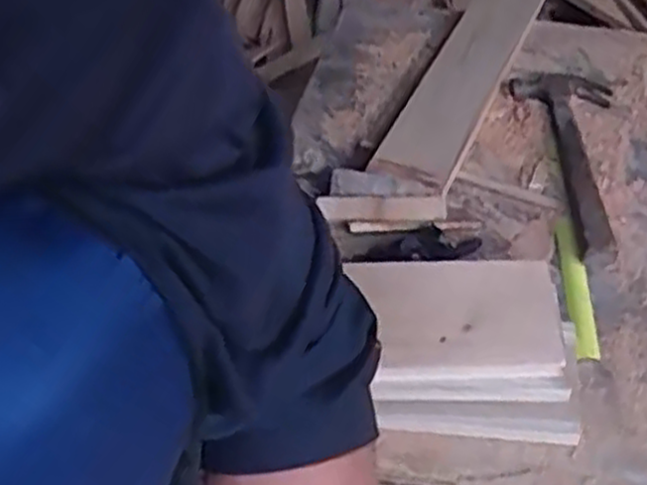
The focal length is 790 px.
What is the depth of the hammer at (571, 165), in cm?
80.5
